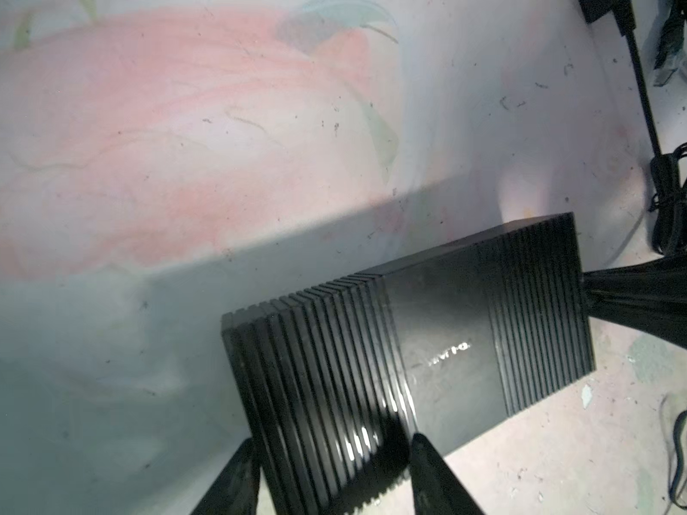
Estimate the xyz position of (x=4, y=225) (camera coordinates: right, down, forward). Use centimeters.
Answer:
(-10.2, -0.9, 8.4)

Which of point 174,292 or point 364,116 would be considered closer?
point 174,292

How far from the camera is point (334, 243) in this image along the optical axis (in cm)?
12.1

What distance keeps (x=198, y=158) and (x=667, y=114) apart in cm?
29.7

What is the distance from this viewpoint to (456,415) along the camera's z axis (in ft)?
0.331

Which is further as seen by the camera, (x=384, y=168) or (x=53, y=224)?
(x=384, y=168)

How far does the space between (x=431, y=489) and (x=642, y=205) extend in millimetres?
233

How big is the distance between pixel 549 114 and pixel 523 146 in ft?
0.091

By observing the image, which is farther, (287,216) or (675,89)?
(675,89)

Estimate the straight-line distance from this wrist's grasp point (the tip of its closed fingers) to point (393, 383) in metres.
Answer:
0.028

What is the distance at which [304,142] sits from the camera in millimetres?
119

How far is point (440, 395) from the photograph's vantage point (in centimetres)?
9.9

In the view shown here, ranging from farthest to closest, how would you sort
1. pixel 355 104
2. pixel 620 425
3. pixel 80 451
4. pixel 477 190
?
pixel 620 425, pixel 477 190, pixel 355 104, pixel 80 451

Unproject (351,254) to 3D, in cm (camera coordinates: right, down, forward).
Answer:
(0.3, 0.0, 12.3)

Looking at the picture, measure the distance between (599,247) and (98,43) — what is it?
0.841 ft

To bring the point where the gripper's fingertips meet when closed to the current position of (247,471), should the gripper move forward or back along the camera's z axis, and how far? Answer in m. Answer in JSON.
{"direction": "back", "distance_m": 0.017}

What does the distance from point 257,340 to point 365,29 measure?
130mm

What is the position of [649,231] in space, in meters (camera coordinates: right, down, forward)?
(0.201, -0.015, 0.200)

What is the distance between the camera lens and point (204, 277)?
102 mm

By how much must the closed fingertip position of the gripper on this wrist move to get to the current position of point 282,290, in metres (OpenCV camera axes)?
(-0.020, -0.046, 0.021)

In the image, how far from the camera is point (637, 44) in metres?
0.202

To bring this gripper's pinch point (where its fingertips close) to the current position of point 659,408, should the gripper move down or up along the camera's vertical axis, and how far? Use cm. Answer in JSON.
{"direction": "down", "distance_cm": 3.6}

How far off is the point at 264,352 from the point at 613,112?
24.5 centimetres

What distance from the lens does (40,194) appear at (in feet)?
0.287

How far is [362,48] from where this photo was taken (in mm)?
132

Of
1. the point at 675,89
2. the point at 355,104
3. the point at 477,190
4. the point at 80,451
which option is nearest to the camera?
the point at 80,451

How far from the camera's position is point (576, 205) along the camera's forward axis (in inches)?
6.92
